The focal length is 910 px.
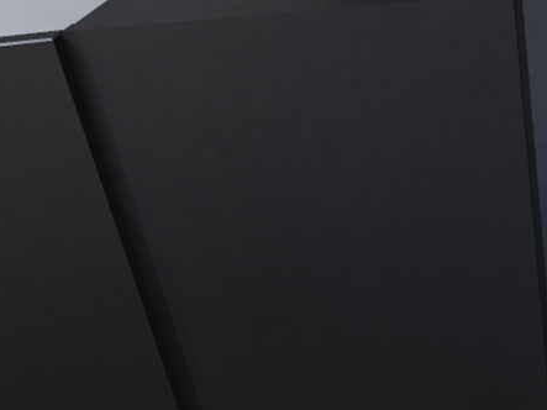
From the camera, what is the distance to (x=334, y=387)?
1.806ft

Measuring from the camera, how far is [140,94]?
481 mm

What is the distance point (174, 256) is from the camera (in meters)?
0.534

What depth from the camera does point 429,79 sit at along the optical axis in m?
0.425

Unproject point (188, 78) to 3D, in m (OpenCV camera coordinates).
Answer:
(-0.043, -0.065, 0.467)

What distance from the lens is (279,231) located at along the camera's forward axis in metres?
0.501

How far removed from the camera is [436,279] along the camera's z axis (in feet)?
1.593

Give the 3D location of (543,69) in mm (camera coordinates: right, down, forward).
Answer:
(153, -76, 498)

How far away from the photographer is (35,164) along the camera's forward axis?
0.514 m

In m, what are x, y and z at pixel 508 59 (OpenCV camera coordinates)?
(0.108, -0.067, 0.407)

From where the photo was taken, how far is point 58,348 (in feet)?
1.920

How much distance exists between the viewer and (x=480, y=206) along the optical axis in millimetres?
453
